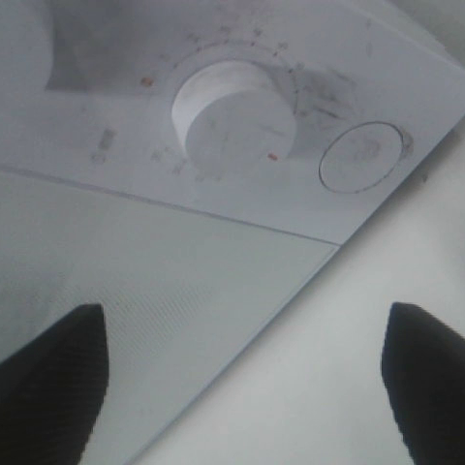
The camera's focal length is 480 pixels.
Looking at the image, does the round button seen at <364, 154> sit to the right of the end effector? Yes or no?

yes

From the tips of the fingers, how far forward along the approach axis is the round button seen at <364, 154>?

8.4 cm

